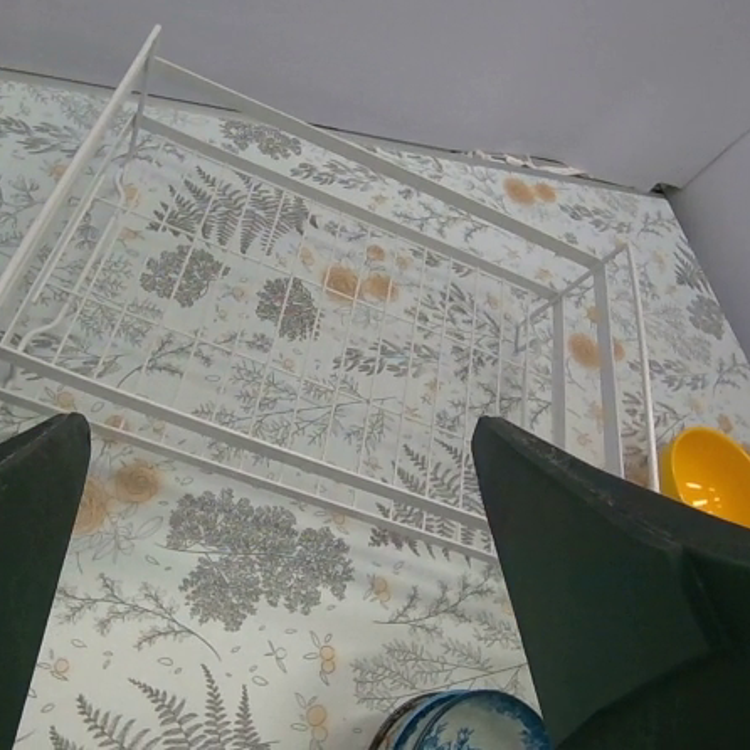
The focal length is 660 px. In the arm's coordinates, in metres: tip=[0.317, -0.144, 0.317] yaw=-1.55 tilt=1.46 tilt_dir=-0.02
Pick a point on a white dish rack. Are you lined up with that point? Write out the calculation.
White dish rack: pixel (353, 364)
Where the gripper would land, going straight down: (94, 640)
Error right in the picture ≈ 0.172 m
Error up in the picture ≈ 0.219 m
Picture right, in the arm's axes = (cos(yaw), sin(yaw)) = (cos(-1.55), sin(-1.55)) = (0.021, -1.000)
Picture up, in the arm's axes = (-sin(yaw), cos(yaw)) = (1.000, 0.021)
Move = error right · picture right + error up · picture up = 0.172 · (0.021, -1.000) + 0.219 · (1.000, 0.021) = (0.223, -0.167) m
New position = tip + move = (0.317, -0.144) + (0.223, -0.167) = (0.540, -0.311) m
Distance to move = √(0.223² + (-0.167)²) = 0.279 m
Lined up (within 0.02 m)? 0.279 ≥ 0.02, so no
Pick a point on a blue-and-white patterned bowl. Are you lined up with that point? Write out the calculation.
Blue-and-white patterned bowl: pixel (480, 720)
Where the gripper would land, going straight down: (94, 640)
Error right in the picture ≈ 0.208 m
Error up in the picture ≈ -0.039 m
Picture right, in the arm's axes = (cos(yaw), sin(yaw)) = (cos(-1.55), sin(-1.55)) = (0.021, -1.000)
Picture up, in the arm's axes = (-sin(yaw), cos(yaw)) = (1.000, 0.021)
Move = error right · picture right + error up · picture up = 0.208 · (0.021, -1.000) + (-0.039) · (1.000, 0.021) = (-0.035, -0.209) m
New position = tip + move = (0.317, -0.144) + (-0.035, -0.209) = (0.282, -0.353) m
Distance to move = √((-0.035)² + (-0.209)²) = 0.212 m
Lined up (within 0.02 m)? 0.212 ≥ 0.02, so no
